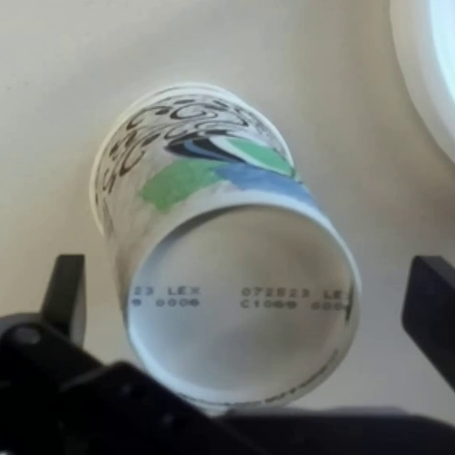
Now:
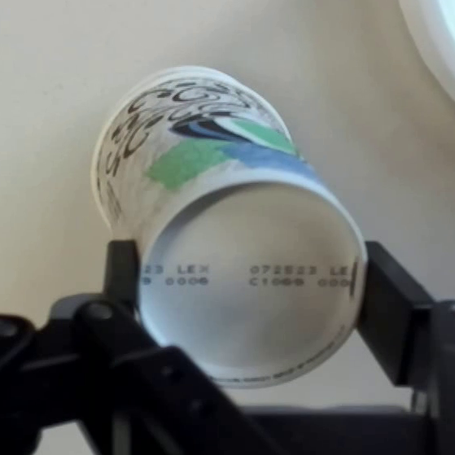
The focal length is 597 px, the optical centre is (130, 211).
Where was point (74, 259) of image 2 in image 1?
[25, 266]
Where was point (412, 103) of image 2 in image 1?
[393, 139]
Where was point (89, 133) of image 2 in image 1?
[52, 135]
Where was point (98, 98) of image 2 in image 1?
[65, 99]
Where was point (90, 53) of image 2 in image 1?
[62, 50]
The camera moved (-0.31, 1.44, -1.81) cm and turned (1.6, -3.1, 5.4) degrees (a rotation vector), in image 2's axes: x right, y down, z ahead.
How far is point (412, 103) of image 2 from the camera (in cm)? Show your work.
Same point in image 1: (393, 139)
Lens distortion: small
Without the rotation = (393, 139) rotated by (-1.6, 3.1, -5.4) degrees = (424, 128)
Parallax in y = 128 - 103 = 25 px
Pixels from centre = 128 - 211 = -83 px
Depth = (focal length · move down - pixels from centre · move ahead) / parallax = (597 · 1.44 - (-83) · (-1.81)) / 25 = (859.68 - 150.23) / 25 = 709.45 / 25 = 28.4 cm
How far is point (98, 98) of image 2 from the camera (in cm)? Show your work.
Same point in image 1: (65, 99)
Lens distortion: small
Without the rotation = (65, 99) rotated by (-1.6, 3.1, -5.4) degrees = (88, 122)
Parallax in y = 122 - 98 = 24 px
Pixels from centre = 122 - 211 = -89 px
Depth = (focal length · move down - pixels from centre · move ahead) / parallax = (597 · 1.44 - (-89) · (-1.81)) / 24 = (859.68 - 161.09) / 24 = 698.59 / 24 = 29.1 cm
